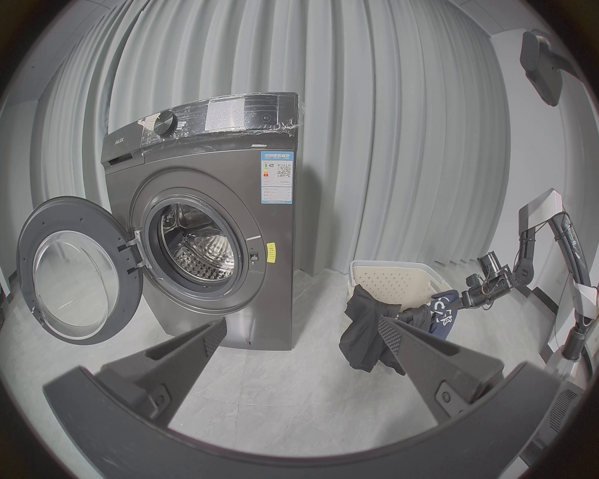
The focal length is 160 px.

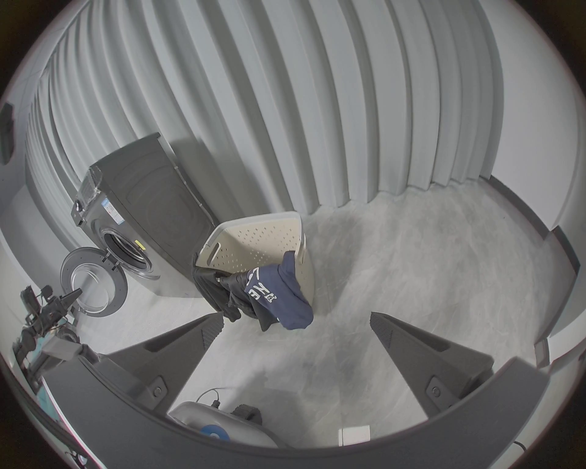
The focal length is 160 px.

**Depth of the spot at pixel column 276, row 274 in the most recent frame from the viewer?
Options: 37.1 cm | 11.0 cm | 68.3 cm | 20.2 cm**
37.1 cm

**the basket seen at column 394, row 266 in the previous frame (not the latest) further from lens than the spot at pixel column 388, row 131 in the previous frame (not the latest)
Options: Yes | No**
No

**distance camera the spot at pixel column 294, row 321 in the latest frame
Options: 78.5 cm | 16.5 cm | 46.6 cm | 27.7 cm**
46.6 cm

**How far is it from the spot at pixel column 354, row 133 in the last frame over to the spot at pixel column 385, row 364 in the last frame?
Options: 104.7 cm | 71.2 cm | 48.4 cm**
104.7 cm

